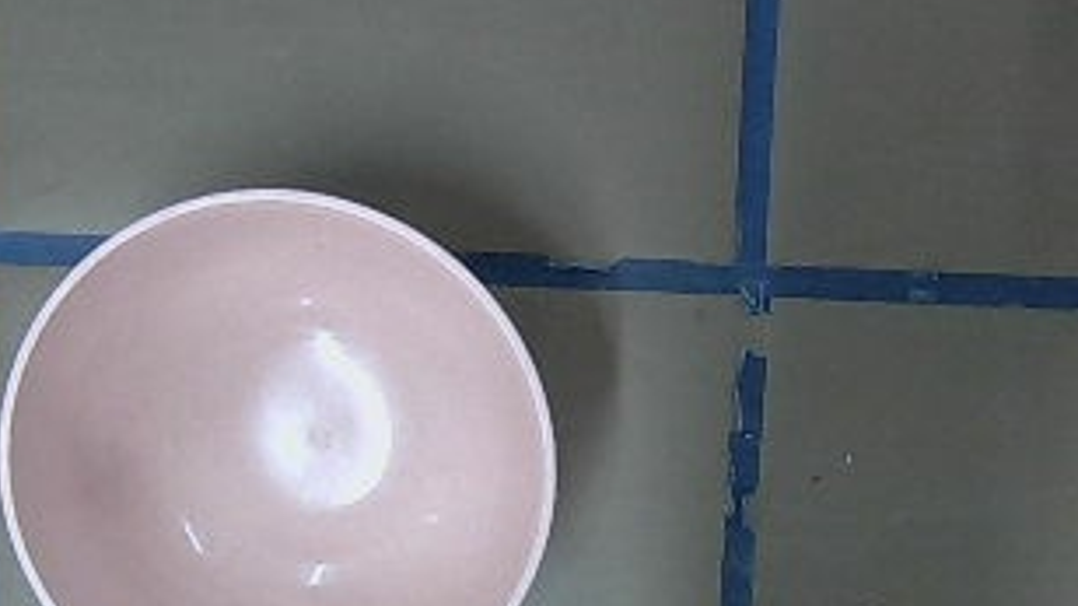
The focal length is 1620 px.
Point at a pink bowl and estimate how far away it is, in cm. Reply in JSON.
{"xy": [278, 432], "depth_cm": 49.6}
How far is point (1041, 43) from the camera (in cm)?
48.9
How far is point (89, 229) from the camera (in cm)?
49.5
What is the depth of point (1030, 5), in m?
0.49
